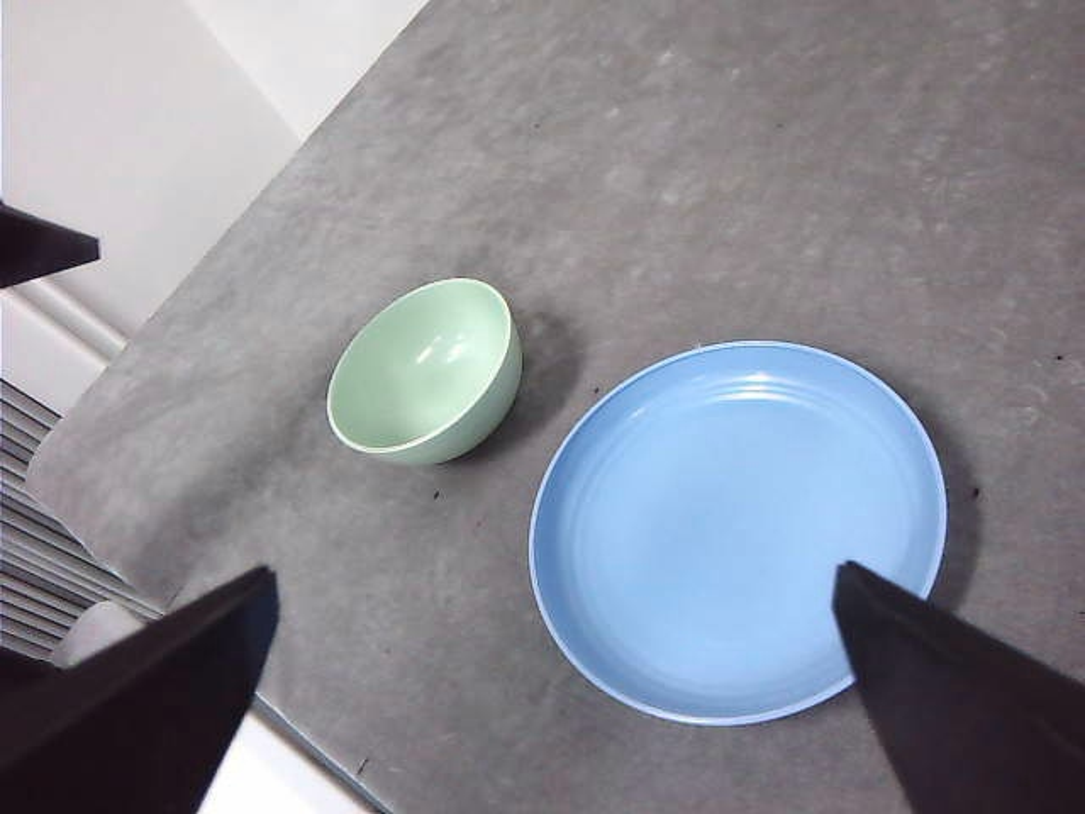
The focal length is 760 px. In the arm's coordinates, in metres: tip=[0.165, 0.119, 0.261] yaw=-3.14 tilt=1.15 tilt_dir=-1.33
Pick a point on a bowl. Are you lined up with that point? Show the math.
Bowl: pixel (424, 373)
Spot straight below the gripper: below the picture
Error right in the picture ≈ -0.217 m
Error up in the picture ≈ 0.319 m
Picture right, in the arm's axes = (cos(yaw), sin(yaw)) = (cos(-3.14), sin(-3.14)) = (-1.000, -0.002)
Picture up, in the arm's axes = (-sin(yaw), cos(yaw)) = (0.002, -1.000)
Move = error right · picture right + error up · picture up = -0.217 · (-1.000, -0.002) + 0.319 · (0.002, -1.000) = (0.218, -0.319) m
New position = tip + move = (0.165, 0.119) + (0.218, -0.319) = (0.383, -0.200) m
Length of the move = √(0.218² + (-0.319)²) = 0.386 m
Lined up (within 0.02 m)? 0.386 ≥ 0.02, so no
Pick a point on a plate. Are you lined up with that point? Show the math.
Plate: pixel (738, 526)
Spot straight below the gripper: below the picture
Error right in the picture ≈ -0.018 m
Error up in the picture ≈ 0.147 m
Picture right, in the arm's axes = (cos(yaw), sin(yaw)) = (cos(-3.14), sin(-3.14)) = (-1.000, -0.002)
Picture up, in the arm's axes = (-sin(yaw), cos(yaw)) = (0.002, -1.000)
Move = error right · picture right + error up · picture up = -0.018 · (-1.000, -0.002) + 0.147 · (0.002, -1.000) = (0.018, -0.147) m
New position = tip + move = (0.165, 0.119) + (0.018, -0.147) = (0.183, -0.028) m
Length of the move = √(0.018² + (-0.147)²) = 0.148 m
Lined up (within 0.02 m)? 0.148 ≥ 0.02, so no
